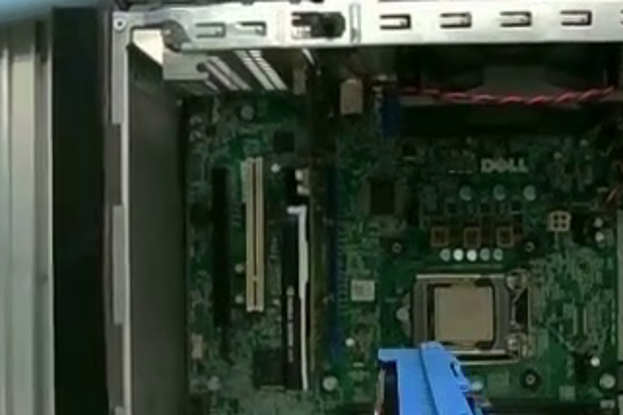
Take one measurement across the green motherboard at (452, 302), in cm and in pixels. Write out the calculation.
Real size ≈ 24.2 cm
Opposite edges: (189, 307), (618, 300)
Size in pixels = √((618 - 189)² + (307 - 300)²) = 429 px
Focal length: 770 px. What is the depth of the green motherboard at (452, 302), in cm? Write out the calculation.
Distance = focal length × real size / size in pixels = 770 × 24.2 / 429 = 43.4 cm
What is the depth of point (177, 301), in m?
0.421
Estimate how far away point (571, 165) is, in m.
0.431
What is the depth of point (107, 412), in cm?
28.4
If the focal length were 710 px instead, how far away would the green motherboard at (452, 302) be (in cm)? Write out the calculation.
Distance = focal length × real size / size in pixels = 710 × 24.2 / 429 = 40.1 cm
